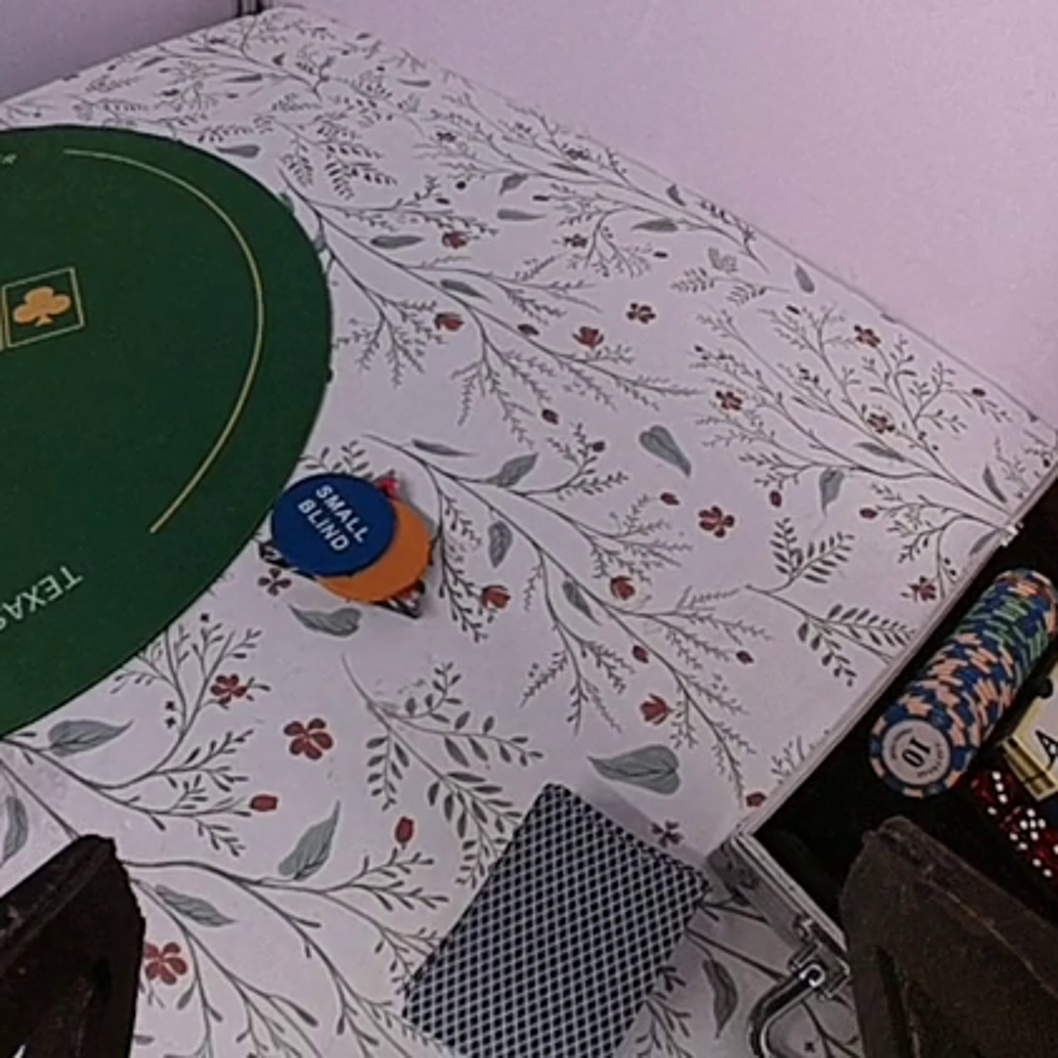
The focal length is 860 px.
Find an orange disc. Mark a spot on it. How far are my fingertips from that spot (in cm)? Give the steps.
Where the fingertips would meet: pixel (492, 888), depth ≈ 9.3 cm
Orange disc: pixel (408, 556), depth ≈ 32.9 cm
Forward = object depth - fingertip depth = 32.9 - 9.3 = 23.6 cm
Right of the fingertips ≈ -3.0 cm
Down from the fingertips ≈ -1.1 cm
Distance = √(forward² + right² + down²) = √(23.6² + (-3.0)² + (-1.1)²) = 23.8 cm
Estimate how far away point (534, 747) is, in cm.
29.8
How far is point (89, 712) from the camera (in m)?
0.28
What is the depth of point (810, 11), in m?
0.43
